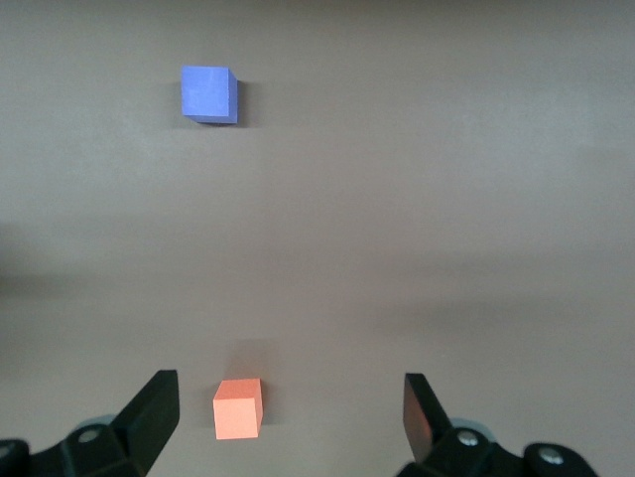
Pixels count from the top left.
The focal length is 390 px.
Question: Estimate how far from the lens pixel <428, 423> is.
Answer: approximately 0.115 metres

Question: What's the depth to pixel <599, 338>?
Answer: approximately 0.615 metres

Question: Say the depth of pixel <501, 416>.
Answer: approximately 0.631 metres

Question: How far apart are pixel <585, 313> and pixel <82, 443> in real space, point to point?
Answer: approximately 0.706 metres

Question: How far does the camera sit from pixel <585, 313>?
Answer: approximately 0.608 metres

